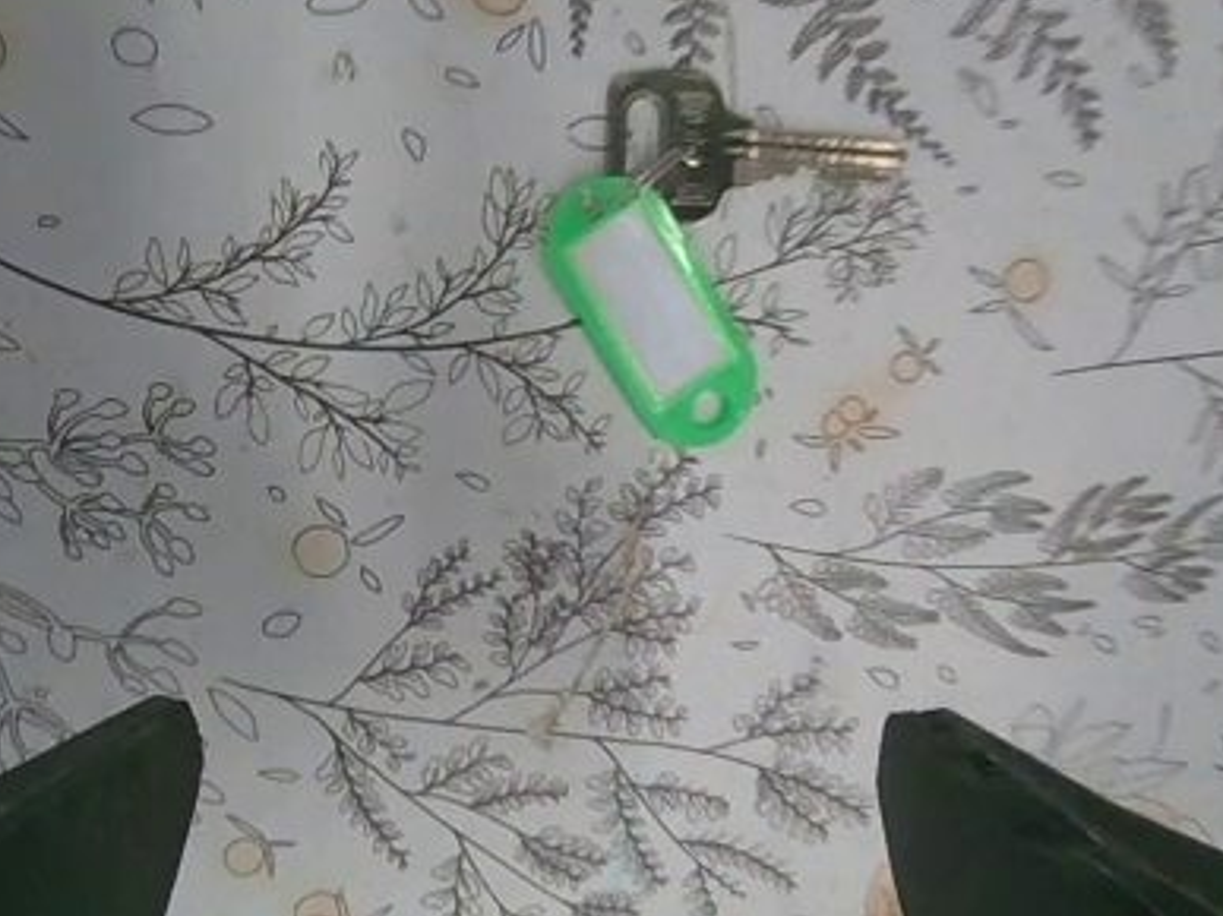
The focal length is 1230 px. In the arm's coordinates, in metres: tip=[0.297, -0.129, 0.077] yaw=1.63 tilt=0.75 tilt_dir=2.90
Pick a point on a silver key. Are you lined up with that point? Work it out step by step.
Silver key: at (722, 153)
Where the gripper would land if lowered vertically: (440, 631)
Gap right in the picture ≈ 0.047 m
Gap up in the picture ≈ 0.080 m
Picture right, in the arm's axes = (cos(yaw), sin(yaw)) = (cos(1.63), sin(1.63)) = (-0.059, 0.998)
Picture up, in the arm's axes = (-sin(yaw), cos(yaw)) = (-0.998, -0.059)
Move = gap right × picture right + gap up × picture up = 0.047 × (-0.059, 0.998) + 0.080 × (-0.998, -0.059) = (-0.083, 0.042) m
Goal = tip + move = (0.297, -0.129) + (-0.083, 0.042) = (0.214, -0.087) m
Distance to move = √((-0.083)² + 0.042²) = 0.093 m
Lined up (within 0.02 m)? 0.093 ≥ 0.02, so no
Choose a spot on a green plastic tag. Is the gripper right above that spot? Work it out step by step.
Green plastic tag: at (624, 263)
Where the gripper would land if lowered vertically: (440, 631)
Gap right in the picture ≈ 0.030 m
Gap up in the picture ≈ 0.061 m
Picture right, in the arm's axes = (cos(yaw), sin(yaw)) = (cos(1.63), sin(1.63)) = (-0.059, 0.998)
Picture up, in the arm's axes = (-sin(yaw), cos(yaw)) = (-0.998, -0.059)
Move = gap right × picture right + gap up × picture up = 0.030 × (-0.059, 0.998) + 0.061 × (-0.998, -0.059) = (-0.063, 0.026) m
Goal = tip + move = (0.297, -0.129) + (-0.063, 0.026) = (0.234, -0.103) m
Distance to move = √((-0.063)² + 0.026²) = 0.068 m
Lined up (within 0.02 m)? 0.068 ≥ 0.02, so no
